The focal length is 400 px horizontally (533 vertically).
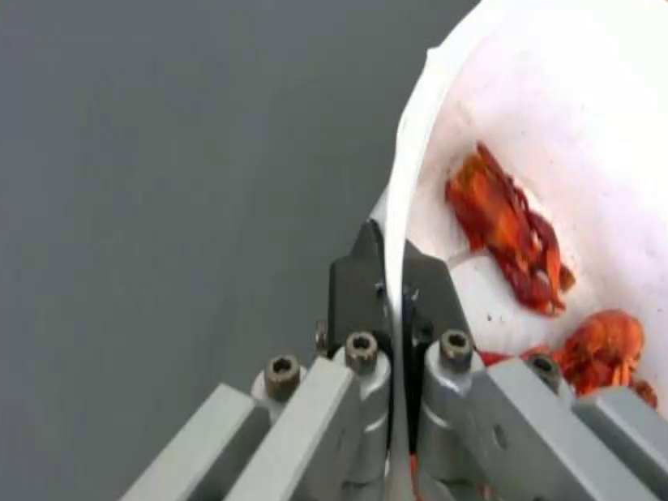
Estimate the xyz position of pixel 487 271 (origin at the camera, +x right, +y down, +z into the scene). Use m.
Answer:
(0.083, 0.008, 0.208)

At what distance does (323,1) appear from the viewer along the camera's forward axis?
1.108 feet

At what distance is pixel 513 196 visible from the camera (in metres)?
0.20

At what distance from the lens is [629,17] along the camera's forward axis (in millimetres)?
160

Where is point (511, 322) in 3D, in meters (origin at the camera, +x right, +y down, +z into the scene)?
(0.094, 0.028, 0.205)

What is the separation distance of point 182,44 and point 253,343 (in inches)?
6.99

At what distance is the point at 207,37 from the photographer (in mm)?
298

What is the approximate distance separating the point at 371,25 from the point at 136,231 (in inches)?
9.04

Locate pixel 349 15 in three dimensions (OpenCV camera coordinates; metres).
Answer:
(0.014, -0.153, 0.339)

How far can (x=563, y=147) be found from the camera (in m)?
0.20

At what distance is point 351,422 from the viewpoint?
8.7 cm

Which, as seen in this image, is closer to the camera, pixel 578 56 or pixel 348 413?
pixel 348 413

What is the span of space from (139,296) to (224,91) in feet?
0.41

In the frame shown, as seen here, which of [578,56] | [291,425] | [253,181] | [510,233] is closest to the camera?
[291,425]

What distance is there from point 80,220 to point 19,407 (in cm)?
8.1

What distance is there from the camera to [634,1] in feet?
0.51

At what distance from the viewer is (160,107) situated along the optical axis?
0.891ft

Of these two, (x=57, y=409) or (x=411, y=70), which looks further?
(x=411, y=70)

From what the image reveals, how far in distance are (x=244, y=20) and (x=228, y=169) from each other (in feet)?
0.34

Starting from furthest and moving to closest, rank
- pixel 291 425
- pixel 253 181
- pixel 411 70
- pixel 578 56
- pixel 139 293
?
pixel 411 70 > pixel 253 181 > pixel 139 293 > pixel 578 56 > pixel 291 425

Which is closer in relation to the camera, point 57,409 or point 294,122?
point 57,409

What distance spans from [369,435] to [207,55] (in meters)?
0.26

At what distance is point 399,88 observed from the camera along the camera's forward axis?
0.33 meters
